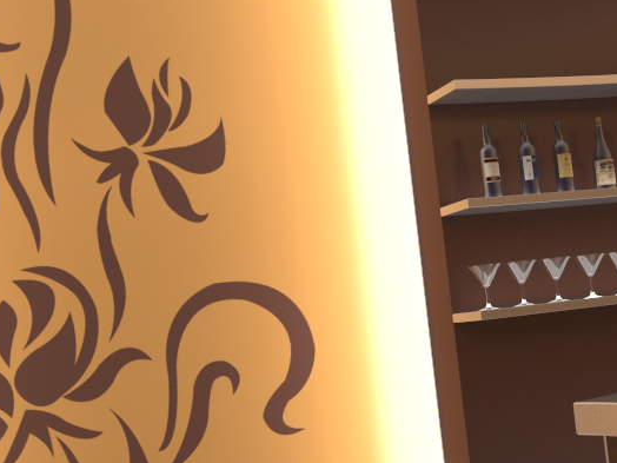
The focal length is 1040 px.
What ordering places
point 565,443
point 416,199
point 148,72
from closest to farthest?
1. point 565,443
2. point 148,72
3. point 416,199

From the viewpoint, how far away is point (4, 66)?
13.9 feet

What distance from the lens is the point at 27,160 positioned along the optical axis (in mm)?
4229

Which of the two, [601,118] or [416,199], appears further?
[416,199]

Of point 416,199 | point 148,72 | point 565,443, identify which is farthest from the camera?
point 416,199

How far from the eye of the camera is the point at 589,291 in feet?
13.9

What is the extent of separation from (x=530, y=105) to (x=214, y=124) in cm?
134

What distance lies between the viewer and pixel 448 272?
4.09 metres

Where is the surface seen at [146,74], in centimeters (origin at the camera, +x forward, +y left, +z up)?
(448, 67, 64)

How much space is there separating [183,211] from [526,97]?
4.92 ft

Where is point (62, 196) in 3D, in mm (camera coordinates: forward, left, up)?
(4265, 966, 135)

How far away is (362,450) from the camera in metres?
4.67

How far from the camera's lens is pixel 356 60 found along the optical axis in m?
4.92

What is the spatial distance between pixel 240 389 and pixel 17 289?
100cm

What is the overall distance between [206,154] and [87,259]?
26.9 inches

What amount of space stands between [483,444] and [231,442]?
1.08m

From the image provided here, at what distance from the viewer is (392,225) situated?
4.89m

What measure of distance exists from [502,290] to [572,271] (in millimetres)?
333

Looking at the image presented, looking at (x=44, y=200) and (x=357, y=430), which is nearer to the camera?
(x=44, y=200)

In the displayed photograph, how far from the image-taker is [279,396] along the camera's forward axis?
4536 mm

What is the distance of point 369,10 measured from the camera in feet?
16.4

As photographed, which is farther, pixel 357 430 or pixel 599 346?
pixel 357 430

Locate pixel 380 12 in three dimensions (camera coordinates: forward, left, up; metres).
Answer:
(5.01, -0.35, 1.03)
